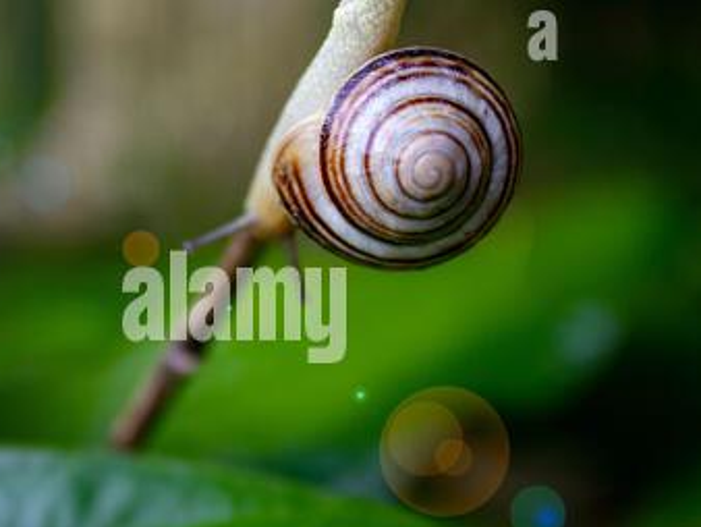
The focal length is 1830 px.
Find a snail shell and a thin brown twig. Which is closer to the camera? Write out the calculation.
Snail shell: pixel (403, 162), depth ~ 14.5 cm
Thin brown twig: pixel (181, 353), depth ~ 18.0 cm
Compare the depths: 14.5 < 18.0
Closer to the camera: snail shell
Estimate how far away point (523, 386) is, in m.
0.25
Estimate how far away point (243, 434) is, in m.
0.25
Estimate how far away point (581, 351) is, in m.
0.25
